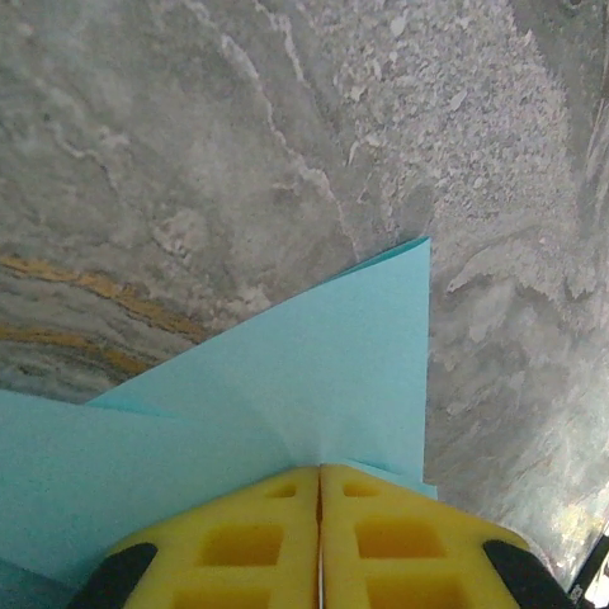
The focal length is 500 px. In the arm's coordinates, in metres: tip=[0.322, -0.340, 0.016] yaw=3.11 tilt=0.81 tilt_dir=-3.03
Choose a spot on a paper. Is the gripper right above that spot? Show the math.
Paper: at (316, 368)
Spot straight below the gripper: (310, 488)
Error right in the image ≈ 0.000 m
Error up in the image ≈ 0.026 m
Image right, in the arm's axes = (cos(yaw), sin(yaw)) = (cos(3.11), sin(3.11)) = (-1.000, 0.032)
Image up, in the arm's axes = (-sin(yaw), cos(yaw)) = (-0.032, -1.000)
Move = error right × image right + error up × image up = 0.000 × (-1.000, 0.032) + 0.026 × (-0.032, -1.000) = (-0.001, -0.026) m
New position = tip + move = (0.322, -0.340) + (-0.001, -0.026) = (0.321, -0.366) m
Distance to move = √((-0.001)² + (-0.026)²) = 0.026 m
Lined up (within 0.02 m)? 0.026 ≥ 0.02, so no
